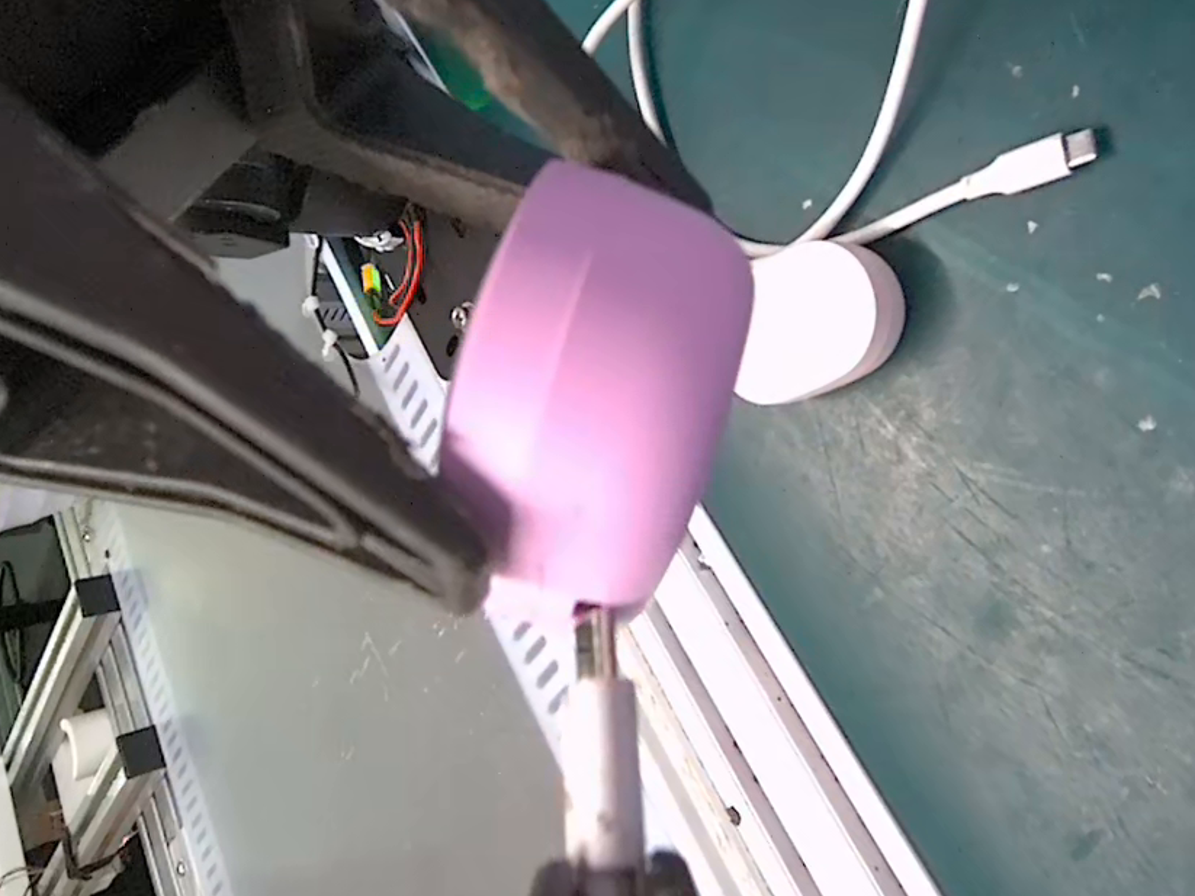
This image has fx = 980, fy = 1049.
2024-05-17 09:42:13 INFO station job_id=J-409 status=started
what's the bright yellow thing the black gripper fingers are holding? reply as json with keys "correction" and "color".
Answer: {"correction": "the thing between the gripper fingers isn't yellow", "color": "purple-pink"}
Would the case at (600, 371) go between two walls 6 centimeters apart? True or false?
Answer: True
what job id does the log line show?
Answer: the job id in the log line is J-409.
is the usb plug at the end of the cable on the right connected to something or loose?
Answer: it's loose, just lying on the table with nothing connected to it.
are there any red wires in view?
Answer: yes, there are some.
